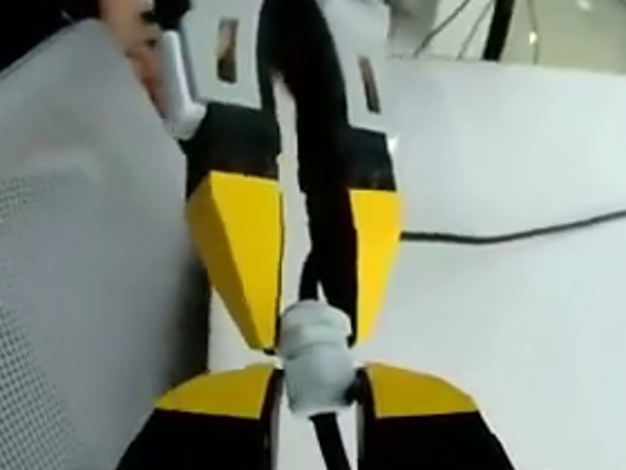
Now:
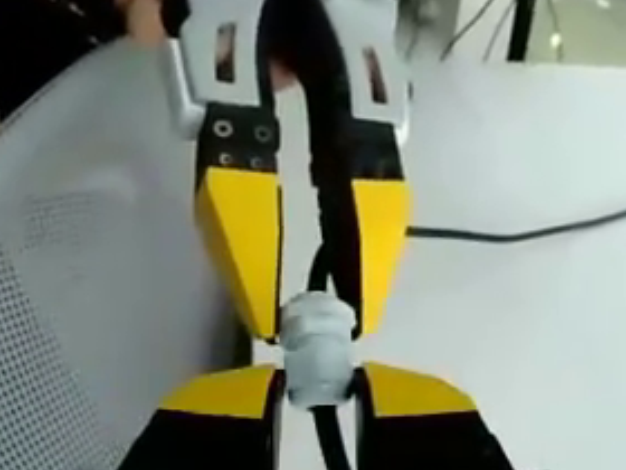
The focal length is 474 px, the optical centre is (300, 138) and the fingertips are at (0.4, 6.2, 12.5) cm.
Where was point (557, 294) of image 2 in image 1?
[534, 299]
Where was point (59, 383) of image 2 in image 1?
[20, 369]
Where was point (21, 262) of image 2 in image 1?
out of view
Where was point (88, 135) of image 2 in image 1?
[57, 114]
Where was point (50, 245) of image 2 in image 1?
[15, 226]
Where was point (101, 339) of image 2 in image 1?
[64, 323]
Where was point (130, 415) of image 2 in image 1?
[93, 402]
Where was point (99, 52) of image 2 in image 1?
[72, 29]
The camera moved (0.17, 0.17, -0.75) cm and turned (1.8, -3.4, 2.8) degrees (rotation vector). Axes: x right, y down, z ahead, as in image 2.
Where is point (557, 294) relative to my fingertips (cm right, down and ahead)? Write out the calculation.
In image 1: (534, 299)
Lens distortion: too large to triangulate
Estimated depth ≈ 29.7 cm
Right of the camera ≈ 18.8 cm
Down from the camera ≈ 11.4 cm
From the fingertips = (right, down, depth) - fingertips = (18.8, 11.4, 29.7) - (0.4, 6.2, 12.5) = (18.4, 5.2, 17.2) cm
Between the fingers? no
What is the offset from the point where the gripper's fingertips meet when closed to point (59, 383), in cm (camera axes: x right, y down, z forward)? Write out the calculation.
In image 1: (20, 369)
Lens distortion: too large to triangulate
Estimated depth ≈ 18.1 cm
Right of the camera ≈ -11.4 cm
Down from the camera ≈ 11.6 cm
From the fingertips = (right, down, depth) - fingertips = (-11.4, 11.6, 18.1) - (0.4, 6.2, 12.5) = (-11.8, 5.4, 5.6) cm
Between the fingers? no
